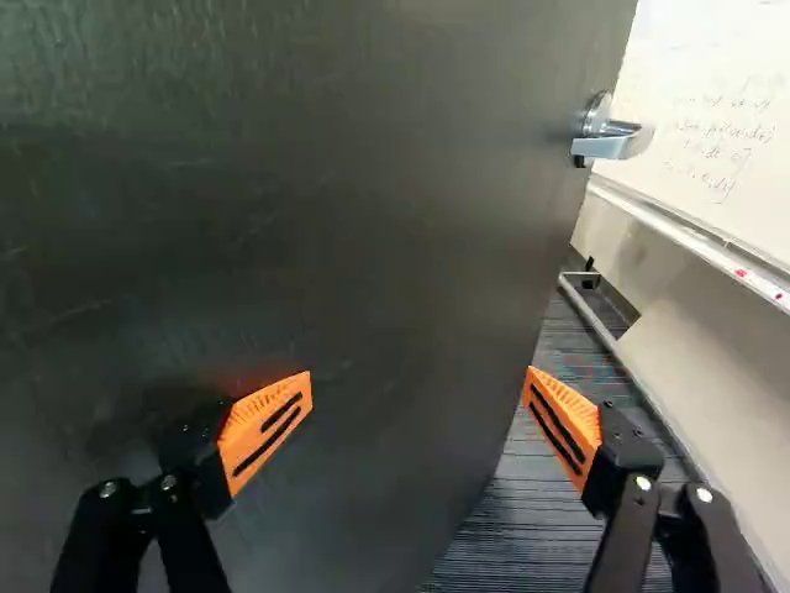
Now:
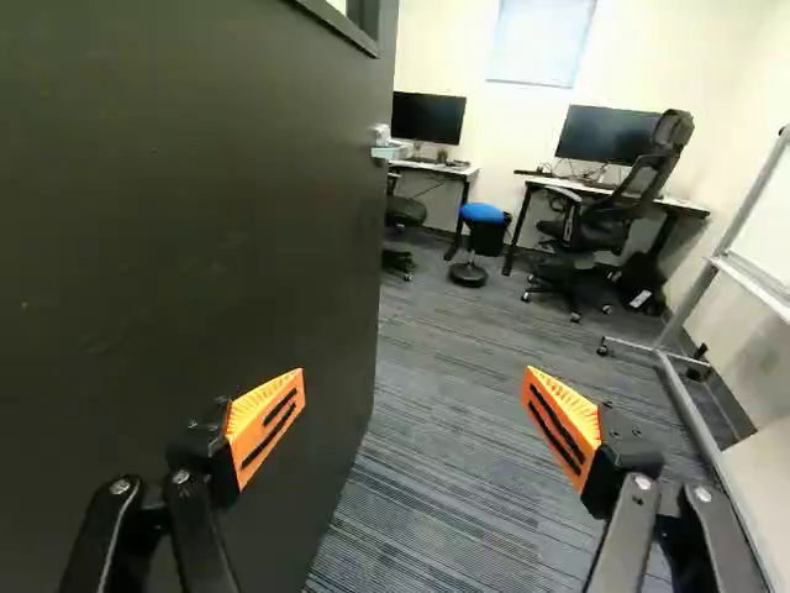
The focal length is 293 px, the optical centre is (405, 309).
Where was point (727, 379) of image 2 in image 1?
[612, 281]
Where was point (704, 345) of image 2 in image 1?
[591, 257]
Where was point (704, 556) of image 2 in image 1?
on the gripper
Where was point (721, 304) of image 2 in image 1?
[596, 219]
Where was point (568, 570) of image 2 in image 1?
[519, 475]
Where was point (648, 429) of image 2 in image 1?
[560, 339]
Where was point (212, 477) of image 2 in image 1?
on the gripper
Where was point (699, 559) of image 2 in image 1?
on the gripper
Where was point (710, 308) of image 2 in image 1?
[589, 225]
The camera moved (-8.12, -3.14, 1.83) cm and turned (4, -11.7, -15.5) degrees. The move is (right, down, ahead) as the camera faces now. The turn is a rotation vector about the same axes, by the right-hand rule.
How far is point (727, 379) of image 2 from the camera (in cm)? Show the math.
In image 1: (612, 281)
Lens distortion: too large to triangulate
Estimated depth ≈ 146.2 cm
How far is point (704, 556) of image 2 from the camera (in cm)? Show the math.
In image 1: it moves with the camera, so can't triangulate
Estimated depth ≈ 8.1 cm
